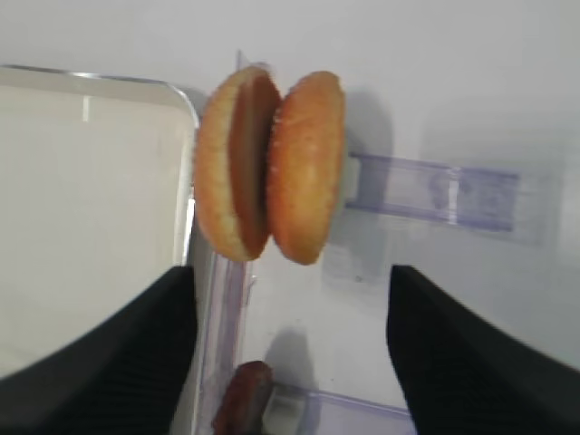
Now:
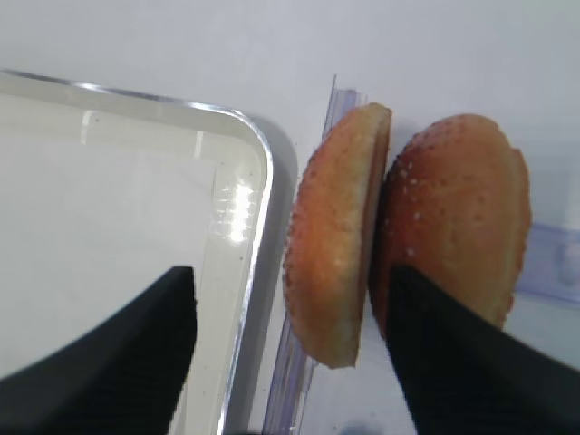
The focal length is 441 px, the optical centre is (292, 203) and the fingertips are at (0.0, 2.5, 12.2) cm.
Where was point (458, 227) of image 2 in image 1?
[297, 146]
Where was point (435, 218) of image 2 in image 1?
[285, 142]
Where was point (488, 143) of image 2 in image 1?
[321, 88]
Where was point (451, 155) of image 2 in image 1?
[298, 98]
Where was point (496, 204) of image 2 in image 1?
[320, 128]
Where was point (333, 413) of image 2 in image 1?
[268, 321]
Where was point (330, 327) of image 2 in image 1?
[216, 222]
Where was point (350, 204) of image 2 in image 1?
[219, 133]
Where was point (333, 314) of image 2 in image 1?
[217, 211]
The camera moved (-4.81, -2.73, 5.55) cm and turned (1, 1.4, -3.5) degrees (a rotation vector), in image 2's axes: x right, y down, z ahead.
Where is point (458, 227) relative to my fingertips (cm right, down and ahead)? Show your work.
Same point in image 1: (297, 146)
Lens distortion: small
Without the rotation = (297, 146) rotated by (-1, -1.4, 3.5) degrees = (289, 154)
Shift in x = 289 - 458 = -169 px
Pixels from centre = 289 - 292 = -3 px
Depth = (focal length × move right - pixels from centre × move ahead) / shift = (441 × (-4.81) - (-3) × 5.55) / (-169) = (-2121.21 - (-16.65)) / (-169) = -2104.56 / (-169) = 12.5 cm
Right of the camera = (x - centre x) × depth / focal length = (458 - 292) × 12.5 / 441 = 4.7 cm
Down from the camera = (y - centre y) × depth / focal length = (227 - 203) × 12.5 / 441 = 0.7 cm
From the fingertips = (right, down, depth) - fingertips = (4.7, 0.7, 12.5) - (0.0, 2.5, 12.2) = (4.7, -1.8, 0.3) cm
Between the fingers? maybe
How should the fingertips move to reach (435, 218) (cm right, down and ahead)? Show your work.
Same point in image 1: (285, 142)
Lens distortion: small
Without the rotation = (285, 142) rotated by (-1, -1.4, 3.5) degrees = (278, 149)
Shift in x = 278 - 435 = -157 px
Pixels from centre = 278 - 292 = -14 px
Depth = (focal length × move right - pixels from centre × move ahead) / shift = (441 × (-4.81) - (-14) × 5.55) / (-157) = (-2121.21 - (-77.7)) / (-157) = -2043.51 / (-157) = 13.0 cm
Right of the camera = (x - centre x) × depth / focal length = (435 - 292) × 13.0 / 441 = 4.2 cm
Down from the camera = (y - centre y) × depth / focal length = (218 - 203) × 13.0 / 441 = 0.4 cm
From the fingertips = (right, down, depth) - fingertips = (4.2, 0.4, 13.0) - (0.0, 2.5, 12.2) = (4.2, -2.1, 0.8) cm
Between the fingers? maybe
